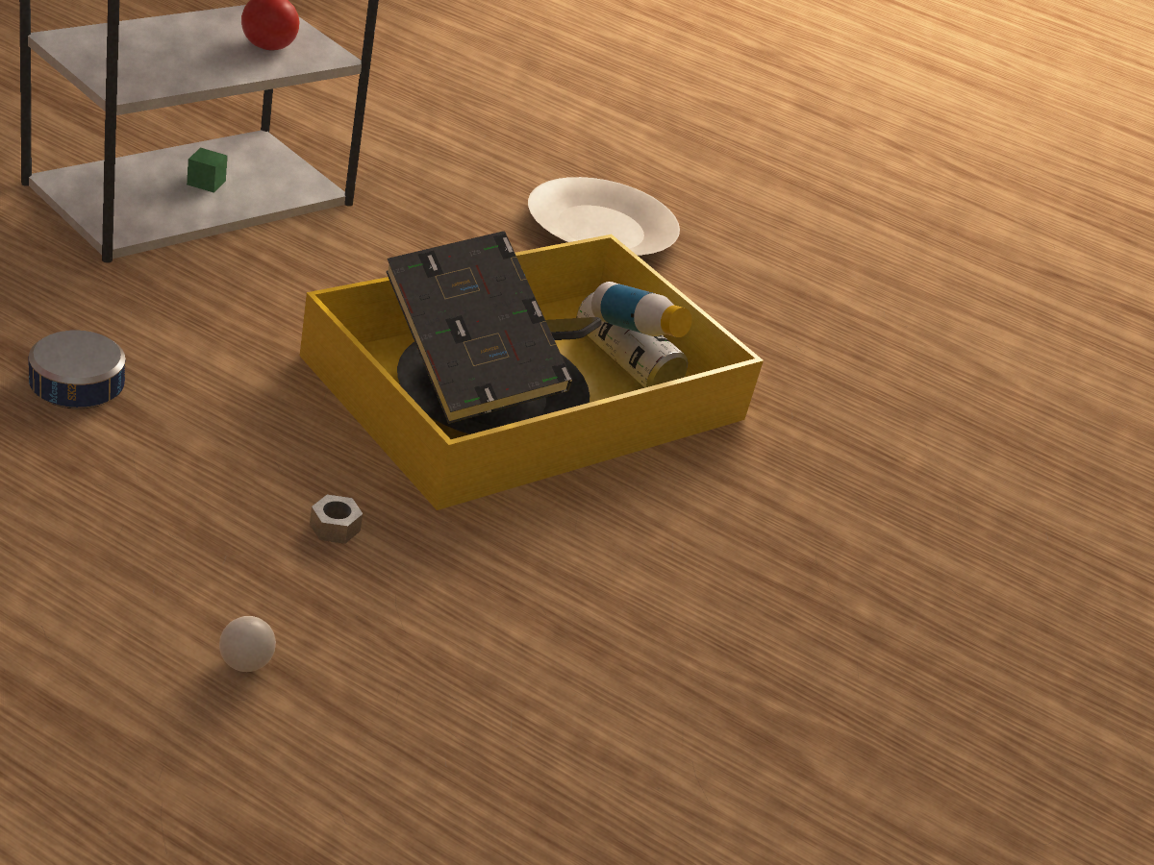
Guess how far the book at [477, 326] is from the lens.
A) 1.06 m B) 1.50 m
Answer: B
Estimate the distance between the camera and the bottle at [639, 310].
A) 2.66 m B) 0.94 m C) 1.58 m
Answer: C
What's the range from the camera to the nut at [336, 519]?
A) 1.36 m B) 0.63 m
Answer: A
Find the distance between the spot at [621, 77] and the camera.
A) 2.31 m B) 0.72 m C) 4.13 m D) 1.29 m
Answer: A
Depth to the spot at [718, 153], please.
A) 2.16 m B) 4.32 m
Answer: A
